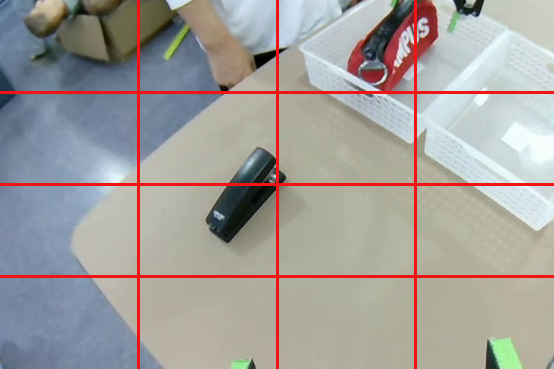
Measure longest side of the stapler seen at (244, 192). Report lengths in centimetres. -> 11.9
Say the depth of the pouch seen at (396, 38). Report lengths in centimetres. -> 54.1
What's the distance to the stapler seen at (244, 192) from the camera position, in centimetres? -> 48.1
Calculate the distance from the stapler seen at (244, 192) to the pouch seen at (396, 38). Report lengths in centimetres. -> 31.5
